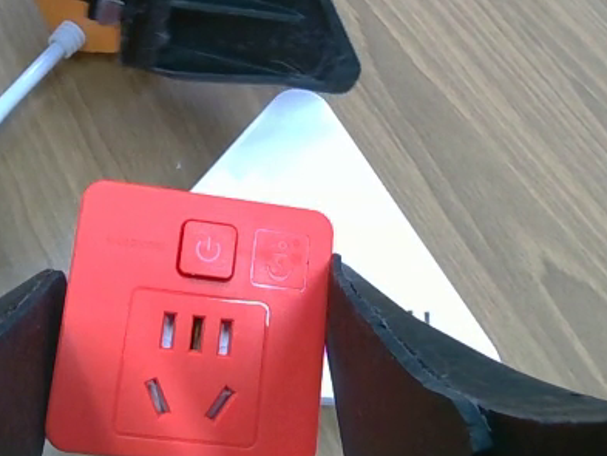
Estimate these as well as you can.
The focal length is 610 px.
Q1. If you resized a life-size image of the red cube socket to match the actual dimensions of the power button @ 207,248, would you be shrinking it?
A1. yes

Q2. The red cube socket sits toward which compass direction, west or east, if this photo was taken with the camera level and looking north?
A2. west

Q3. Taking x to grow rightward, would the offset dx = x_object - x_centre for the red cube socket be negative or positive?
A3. negative

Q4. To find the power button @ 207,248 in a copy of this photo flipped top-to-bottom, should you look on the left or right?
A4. left

